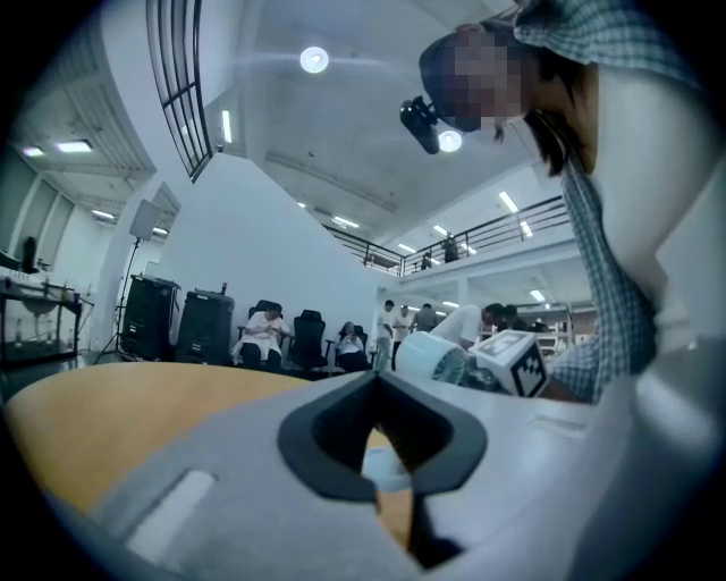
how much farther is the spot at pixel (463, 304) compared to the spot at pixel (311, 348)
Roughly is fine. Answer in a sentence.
The front-to-back separation from the spot at pixel (311, 348) back to the spot at pixel (463, 304) is 0.9 m.
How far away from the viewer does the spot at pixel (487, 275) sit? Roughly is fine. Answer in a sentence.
The distance between the lens and the spot at pixel (487, 275) is 2.9 m.
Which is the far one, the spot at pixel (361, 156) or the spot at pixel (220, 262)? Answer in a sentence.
Comparing the spot at pixel (220, 262) and the spot at pixel (361, 156), the more distant object is the spot at pixel (361, 156).
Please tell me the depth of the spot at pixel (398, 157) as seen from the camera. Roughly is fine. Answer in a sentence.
The distance between the lens and the spot at pixel (398, 157) is 3.8 m.
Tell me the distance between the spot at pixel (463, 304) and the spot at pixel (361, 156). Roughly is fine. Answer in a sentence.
From the spot at pixel (463, 304) to the spot at pixel (361, 156) it is 4.6 m.
